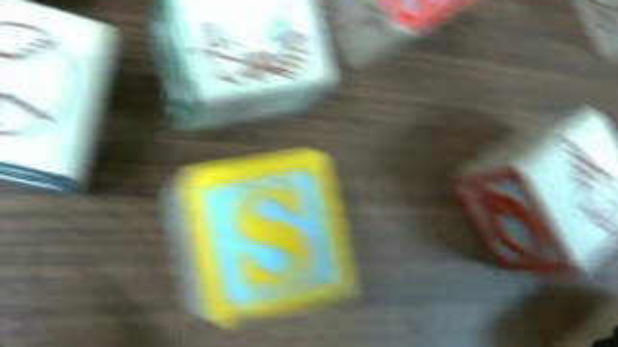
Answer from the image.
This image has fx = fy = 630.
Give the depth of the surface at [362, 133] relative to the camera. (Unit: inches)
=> 6.9 inches
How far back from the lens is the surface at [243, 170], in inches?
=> 5.0 inches
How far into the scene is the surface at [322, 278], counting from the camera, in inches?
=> 5.0 inches
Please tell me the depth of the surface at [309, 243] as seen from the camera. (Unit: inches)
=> 5.1 inches
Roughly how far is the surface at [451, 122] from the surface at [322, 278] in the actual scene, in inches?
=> 3.1 inches
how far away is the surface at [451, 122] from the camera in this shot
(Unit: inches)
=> 7.3 inches
